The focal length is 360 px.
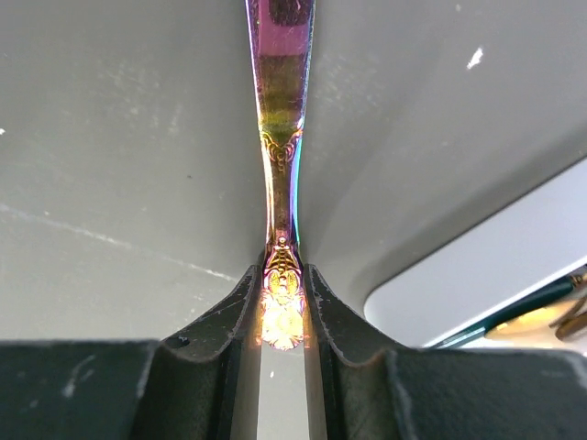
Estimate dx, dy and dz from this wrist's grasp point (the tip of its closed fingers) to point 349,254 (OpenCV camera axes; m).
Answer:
(0.028, -0.007, 0.007)

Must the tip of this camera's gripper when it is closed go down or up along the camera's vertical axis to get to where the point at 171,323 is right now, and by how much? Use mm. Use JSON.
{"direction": "down", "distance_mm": 26}

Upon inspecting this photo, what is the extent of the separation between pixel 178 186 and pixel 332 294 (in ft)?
0.212

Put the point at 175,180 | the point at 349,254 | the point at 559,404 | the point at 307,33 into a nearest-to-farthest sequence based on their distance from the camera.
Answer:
the point at 559,404 → the point at 307,33 → the point at 175,180 → the point at 349,254

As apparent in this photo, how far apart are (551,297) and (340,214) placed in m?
0.103

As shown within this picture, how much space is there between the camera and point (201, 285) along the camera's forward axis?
0.155 m

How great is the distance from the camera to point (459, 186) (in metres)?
0.142

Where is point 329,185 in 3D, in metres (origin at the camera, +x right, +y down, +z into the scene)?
(0.013, -0.014, 0.134)

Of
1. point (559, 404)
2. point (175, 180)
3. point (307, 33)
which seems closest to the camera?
point (559, 404)

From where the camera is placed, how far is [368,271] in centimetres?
16.3

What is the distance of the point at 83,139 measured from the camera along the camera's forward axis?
0.112 meters

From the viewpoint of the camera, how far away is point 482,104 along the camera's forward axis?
0.122 m

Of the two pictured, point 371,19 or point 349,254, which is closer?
point 371,19

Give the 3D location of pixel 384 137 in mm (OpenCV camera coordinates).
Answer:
(32, -30, 125)

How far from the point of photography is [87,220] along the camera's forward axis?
0.423ft

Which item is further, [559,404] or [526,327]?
[526,327]

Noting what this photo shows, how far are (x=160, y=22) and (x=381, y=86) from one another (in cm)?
6.7

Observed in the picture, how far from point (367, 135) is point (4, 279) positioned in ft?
0.489

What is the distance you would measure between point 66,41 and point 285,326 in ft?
0.385

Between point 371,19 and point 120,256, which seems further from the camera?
point 120,256

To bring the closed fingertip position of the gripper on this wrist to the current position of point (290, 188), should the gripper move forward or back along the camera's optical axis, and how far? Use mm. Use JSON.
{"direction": "back", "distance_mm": 25}

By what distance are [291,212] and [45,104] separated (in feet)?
0.269

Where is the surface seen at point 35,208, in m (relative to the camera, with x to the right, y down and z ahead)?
(-0.090, -0.005, 0.123)

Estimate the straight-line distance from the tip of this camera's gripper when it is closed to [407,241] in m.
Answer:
0.055

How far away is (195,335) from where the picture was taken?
0.255 feet

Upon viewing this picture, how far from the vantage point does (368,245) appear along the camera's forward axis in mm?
154

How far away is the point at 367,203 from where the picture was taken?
14.1 centimetres
